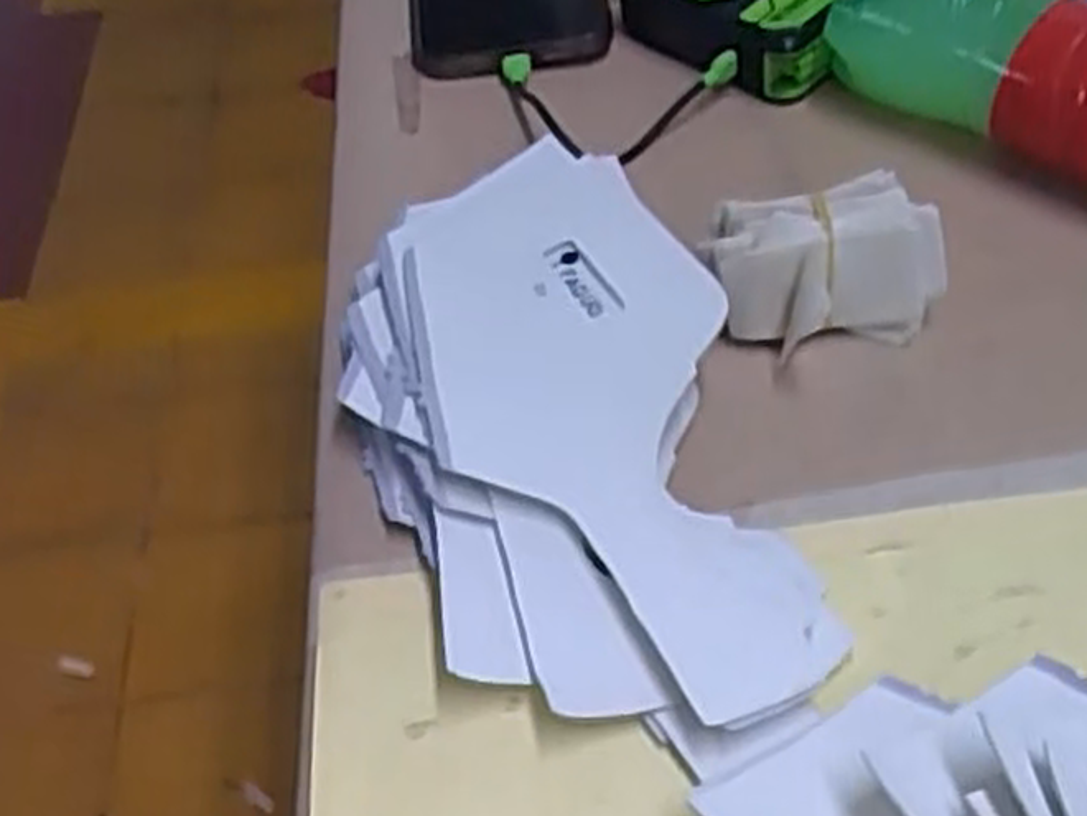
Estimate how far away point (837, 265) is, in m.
0.404
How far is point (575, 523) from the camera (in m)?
0.369
